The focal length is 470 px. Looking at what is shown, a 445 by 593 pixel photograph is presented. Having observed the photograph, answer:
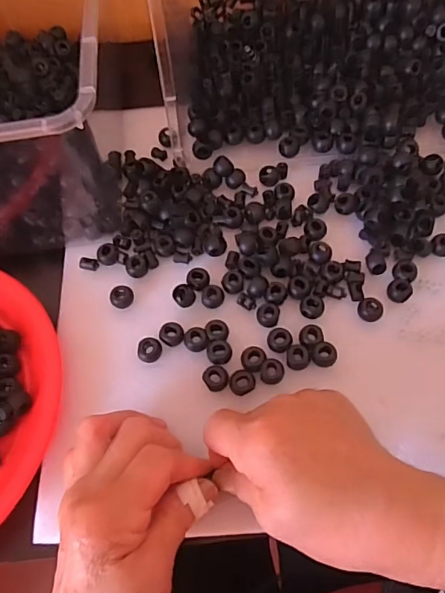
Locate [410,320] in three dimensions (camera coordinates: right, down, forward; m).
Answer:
(0.137, 0.017, 0.344)

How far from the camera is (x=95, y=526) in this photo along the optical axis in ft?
0.750

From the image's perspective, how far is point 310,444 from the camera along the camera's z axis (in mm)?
231

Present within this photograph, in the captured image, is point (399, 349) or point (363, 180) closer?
point (399, 349)

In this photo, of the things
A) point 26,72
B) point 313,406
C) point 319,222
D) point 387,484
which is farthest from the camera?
point 26,72

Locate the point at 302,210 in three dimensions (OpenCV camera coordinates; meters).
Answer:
(0.066, -0.070, 0.387)

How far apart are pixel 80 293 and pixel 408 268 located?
9.94 inches

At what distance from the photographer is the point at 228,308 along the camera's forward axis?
355mm

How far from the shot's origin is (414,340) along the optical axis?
33.8 centimetres

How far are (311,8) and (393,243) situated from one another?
23.5cm

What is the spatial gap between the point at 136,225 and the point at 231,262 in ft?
0.274

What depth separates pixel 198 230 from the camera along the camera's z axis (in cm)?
38.1

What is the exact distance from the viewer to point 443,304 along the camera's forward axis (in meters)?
0.349

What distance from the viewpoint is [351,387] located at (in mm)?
332

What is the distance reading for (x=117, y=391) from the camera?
0.330 m

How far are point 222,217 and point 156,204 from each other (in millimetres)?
56

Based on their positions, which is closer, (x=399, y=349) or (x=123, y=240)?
(x=399, y=349)

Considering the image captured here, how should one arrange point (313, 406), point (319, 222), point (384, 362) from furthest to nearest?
point (319, 222) > point (384, 362) > point (313, 406)

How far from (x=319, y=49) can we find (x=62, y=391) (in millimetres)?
367

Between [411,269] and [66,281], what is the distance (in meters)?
0.267

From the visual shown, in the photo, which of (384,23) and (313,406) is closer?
(313,406)

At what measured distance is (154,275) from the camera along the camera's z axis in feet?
1.222

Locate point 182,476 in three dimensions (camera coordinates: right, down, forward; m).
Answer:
(-0.023, 0.104, 0.275)
